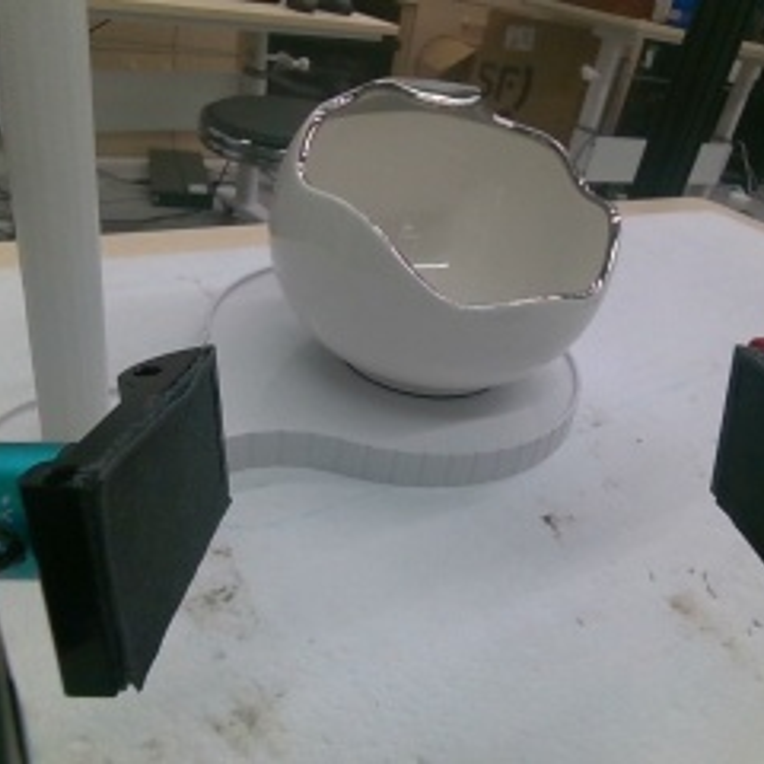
Judging by the image, how wide do you think the white eggshell-shaped bowl at (447, 253) is (centimeters)?
Answer:
around 12.4 cm
The white eggshell-shaped bowl at (447, 253) to the upright white post at (52, 205), how far (centimeters)?
Answer:
around 18.7 cm
distance camera the upright white post at (52, 205)
I need it in centimeters.
Answer:
around 17.5 cm
